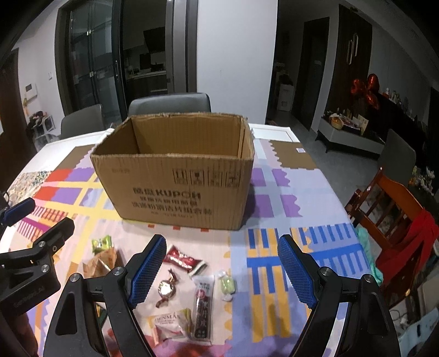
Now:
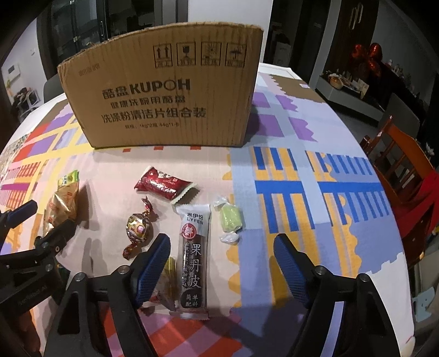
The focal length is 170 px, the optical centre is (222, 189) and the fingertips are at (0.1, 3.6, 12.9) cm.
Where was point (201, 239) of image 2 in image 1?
[208, 298]
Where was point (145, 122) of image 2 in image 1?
[167, 212]
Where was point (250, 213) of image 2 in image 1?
[241, 281]
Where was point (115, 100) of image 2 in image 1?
[143, 195]
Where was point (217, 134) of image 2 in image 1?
[220, 224]
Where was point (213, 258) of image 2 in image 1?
[215, 310]
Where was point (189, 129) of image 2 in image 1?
[200, 220]
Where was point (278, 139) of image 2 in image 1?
[268, 220]
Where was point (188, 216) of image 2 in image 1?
[200, 285]
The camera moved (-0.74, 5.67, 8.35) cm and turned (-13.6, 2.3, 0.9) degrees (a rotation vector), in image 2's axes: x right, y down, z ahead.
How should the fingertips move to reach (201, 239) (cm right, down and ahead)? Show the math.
Same point in image 1: (208, 298)
Lens distortion: too large to triangulate
Estimated depth ≈ 14.1 cm
Right of the camera ≈ -1.8 cm
Down from the camera ≈ 4.4 cm
From the fingertips = (right, down, depth) − fingertips = (-1.8, 4.4, 14.1) − (0.1, 3.6, 12.9) = (-1.9, 0.8, 1.2) cm
Would closing now pinch that exact spot? maybe
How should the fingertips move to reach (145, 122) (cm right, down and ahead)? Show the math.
Same point in image 1: (167, 212)
Lens distortion: too large to triangulate
Estimated depth ≈ 17.6 cm
Right of the camera ≈ -9.1 cm
Down from the camera ≈ -7.9 cm
From the fingertips = (right, down, depth) − fingertips = (-9.1, -7.9, 17.6) − (0.1, 3.6, 12.9) = (-9.2, -11.5, 4.7) cm
Would closing now pinch that exact spot? no
